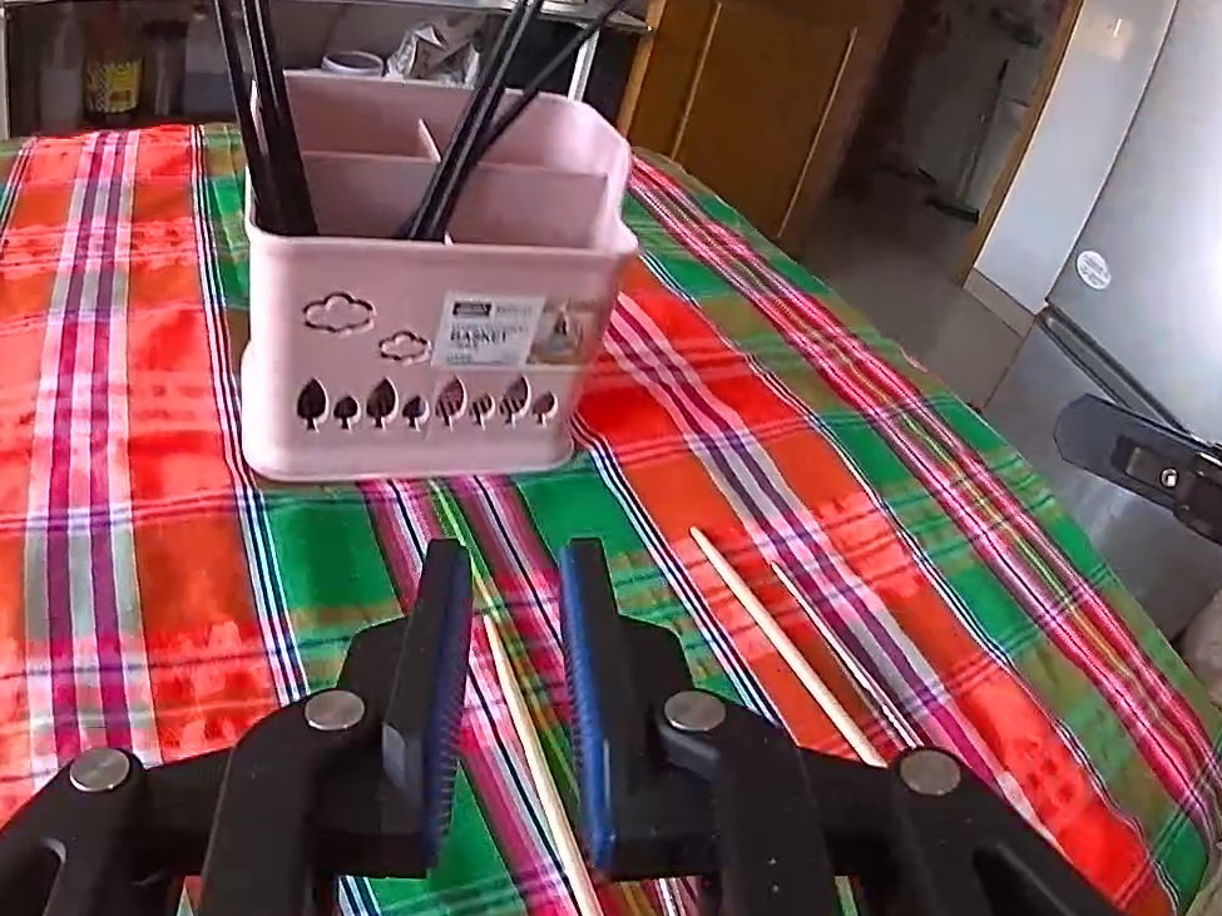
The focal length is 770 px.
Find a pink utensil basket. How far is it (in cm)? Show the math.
Pixel: (389, 359)
Opposite edges: (249, 275), (619, 288)
Apparent size = sqrt((619 - 249)^2 + (288 - 275)^2) = 370 px
True size ≈ 13.7 cm
Depth = focal length * true size / apparent size = 770 * 13.7 / 370 = 28.5 cm
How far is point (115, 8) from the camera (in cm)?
117.6
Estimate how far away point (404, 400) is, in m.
0.30
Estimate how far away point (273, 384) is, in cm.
28.1
